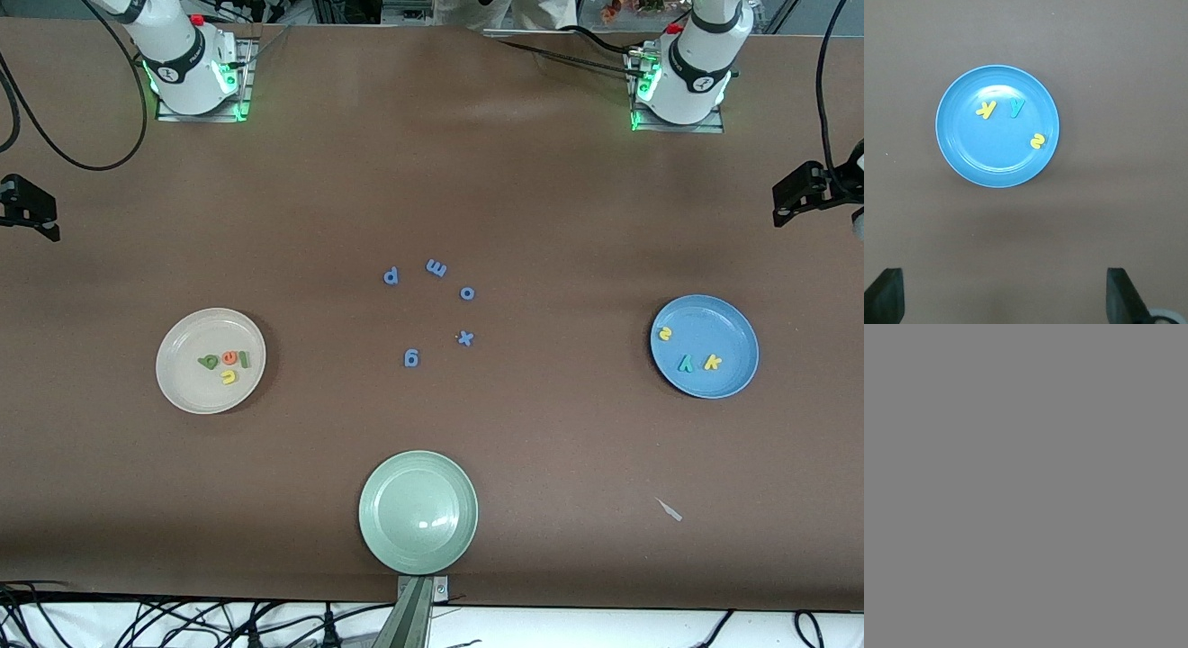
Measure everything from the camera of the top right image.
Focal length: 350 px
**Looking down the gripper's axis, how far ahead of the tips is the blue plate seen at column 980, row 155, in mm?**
The blue plate seen at column 980, row 155 is 412 mm ahead.

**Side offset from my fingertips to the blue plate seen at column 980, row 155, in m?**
For the blue plate seen at column 980, row 155: 0.068 m left.

